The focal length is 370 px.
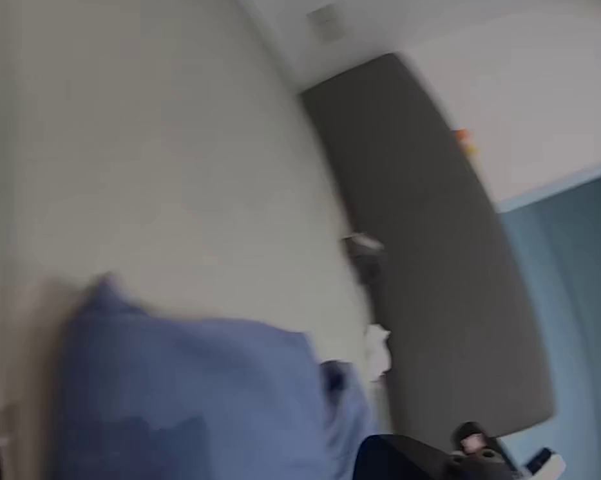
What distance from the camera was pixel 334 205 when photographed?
1158 mm

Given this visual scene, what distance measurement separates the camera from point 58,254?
0.11 meters

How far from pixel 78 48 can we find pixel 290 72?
152.1 cm

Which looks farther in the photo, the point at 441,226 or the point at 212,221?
the point at 441,226

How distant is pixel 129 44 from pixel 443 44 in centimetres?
169.0

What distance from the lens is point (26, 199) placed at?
0.331ft

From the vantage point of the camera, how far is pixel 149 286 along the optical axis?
0.16m

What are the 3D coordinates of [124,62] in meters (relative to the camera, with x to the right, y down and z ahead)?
(-0.103, -0.117, 0.198)

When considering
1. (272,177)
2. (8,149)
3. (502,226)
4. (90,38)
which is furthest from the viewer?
(502,226)

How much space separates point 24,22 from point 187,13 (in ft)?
1.09

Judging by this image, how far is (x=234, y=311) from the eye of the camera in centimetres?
24.3

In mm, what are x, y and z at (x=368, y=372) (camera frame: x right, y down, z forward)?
(176, 309, 853)

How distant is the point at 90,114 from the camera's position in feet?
0.49

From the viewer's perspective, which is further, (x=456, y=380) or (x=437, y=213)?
(x=437, y=213)

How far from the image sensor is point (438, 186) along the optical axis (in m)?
1.19

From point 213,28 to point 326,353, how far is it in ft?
1.64

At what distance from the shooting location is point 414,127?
131.1cm

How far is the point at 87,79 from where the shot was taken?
0.16m

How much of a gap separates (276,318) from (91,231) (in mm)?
213

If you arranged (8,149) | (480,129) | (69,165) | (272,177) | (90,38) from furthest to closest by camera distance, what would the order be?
(480,129) → (272,177) → (90,38) → (69,165) → (8,149)

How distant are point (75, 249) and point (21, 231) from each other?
25mm

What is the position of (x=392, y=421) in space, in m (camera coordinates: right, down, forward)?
(0.284, 0.485, 0.940)

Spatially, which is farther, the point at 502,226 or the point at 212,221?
the point at 502,226
